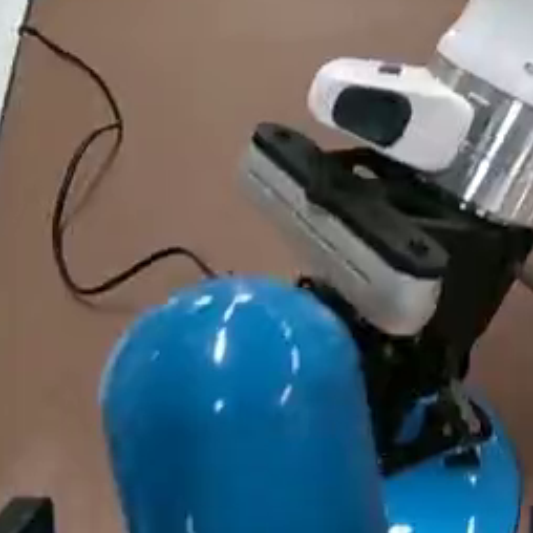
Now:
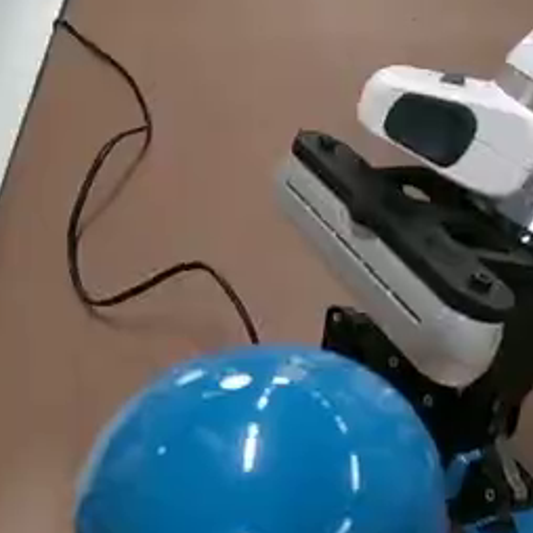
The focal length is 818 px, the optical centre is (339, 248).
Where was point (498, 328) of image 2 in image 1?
[437, 283]
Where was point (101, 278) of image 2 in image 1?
[87, 269]
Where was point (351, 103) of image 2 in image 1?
[302, 96]
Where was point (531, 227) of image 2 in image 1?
[466, 196]
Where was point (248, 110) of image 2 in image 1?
[212, 101]
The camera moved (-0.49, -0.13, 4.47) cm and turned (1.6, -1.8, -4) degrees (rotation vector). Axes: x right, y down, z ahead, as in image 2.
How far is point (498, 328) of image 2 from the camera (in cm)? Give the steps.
Same point in image 1: (437, 283)
Lens distortion: small
Corrected for the turn = (437, 283) rotated by (-1.6, 1.8, 4) degrees = (460, 314)
Parallax in x = 460 - 498 = -38 px
Pixels from centre = 460 - 339 = 121 px
Depth = (focal length * move right - pixels from centre * move ahead) / parallax = (818 * (-0.49) - 121 * 4.47) / (-38) = (-400.82 - 540.87) / (-38) = -941.69 / (-38) = 24.8 cm
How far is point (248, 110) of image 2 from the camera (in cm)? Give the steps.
Same point in image 1: (212, 101)
Lens distortion: small
Corrected for the turn = (212, 101) rotated by (-1.6, 1.8, 4) degrees = (248, 117)
Parallax in y = 117 - 110 = 7 px, too small to triangulate
Depth ~ 62.7 cm
